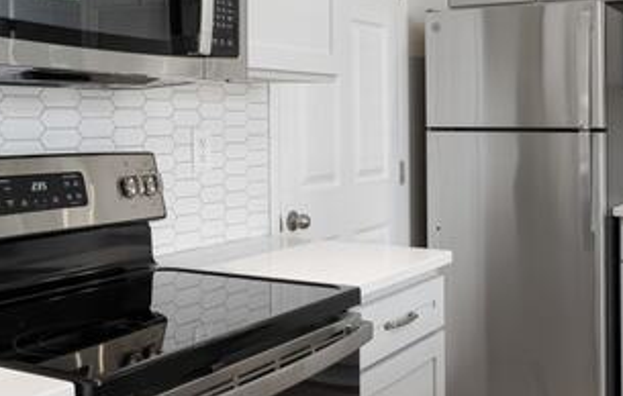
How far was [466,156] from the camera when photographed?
10.9 feet

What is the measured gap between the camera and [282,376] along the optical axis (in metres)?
1.57

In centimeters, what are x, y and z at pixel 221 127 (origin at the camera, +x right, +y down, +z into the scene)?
(-25, -20, 243)

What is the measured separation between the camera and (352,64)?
311cm

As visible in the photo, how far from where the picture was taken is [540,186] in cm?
318

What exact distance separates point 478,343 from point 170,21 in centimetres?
209

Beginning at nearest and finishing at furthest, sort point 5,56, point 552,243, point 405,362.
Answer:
point 5,56
point 405,362
point 552,243

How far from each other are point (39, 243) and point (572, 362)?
211 centimetres

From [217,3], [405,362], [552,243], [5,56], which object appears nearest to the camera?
[5,56]

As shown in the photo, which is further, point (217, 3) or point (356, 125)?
point (356, 125)

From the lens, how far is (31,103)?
1.89m

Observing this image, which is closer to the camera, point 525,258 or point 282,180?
point 282,180

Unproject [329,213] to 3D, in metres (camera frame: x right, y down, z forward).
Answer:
(0.06, 0.05, 2.93)

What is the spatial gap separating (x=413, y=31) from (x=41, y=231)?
211cm

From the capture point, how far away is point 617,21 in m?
3.18

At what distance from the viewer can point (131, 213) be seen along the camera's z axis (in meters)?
2.00

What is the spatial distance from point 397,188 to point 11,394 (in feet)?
7.88

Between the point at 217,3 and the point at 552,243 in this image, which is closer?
the point at 217,3

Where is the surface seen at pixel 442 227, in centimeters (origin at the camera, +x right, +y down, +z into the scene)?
(52, 12, 342)

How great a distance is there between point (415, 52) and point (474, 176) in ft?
1.97

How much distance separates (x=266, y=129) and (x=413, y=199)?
114cm

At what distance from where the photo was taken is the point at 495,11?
3.21 meters

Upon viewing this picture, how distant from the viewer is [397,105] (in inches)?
135
